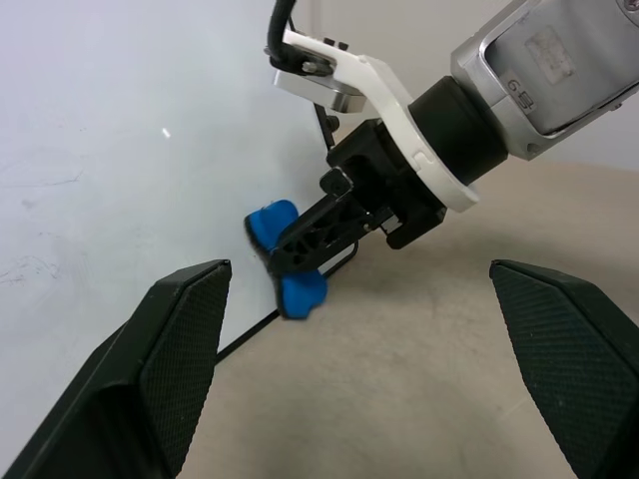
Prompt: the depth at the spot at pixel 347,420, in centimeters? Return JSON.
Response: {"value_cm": 17.1}

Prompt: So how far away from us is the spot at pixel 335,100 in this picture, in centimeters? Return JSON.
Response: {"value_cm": 17.5}

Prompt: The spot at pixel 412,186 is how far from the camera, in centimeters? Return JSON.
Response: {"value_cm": 17.7}

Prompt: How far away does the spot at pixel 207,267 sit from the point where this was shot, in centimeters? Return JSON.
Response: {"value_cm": 9.3}

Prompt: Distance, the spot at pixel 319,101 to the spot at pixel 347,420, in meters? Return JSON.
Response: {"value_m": 0.142}

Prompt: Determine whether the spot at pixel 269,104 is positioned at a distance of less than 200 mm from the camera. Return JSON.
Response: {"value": false}

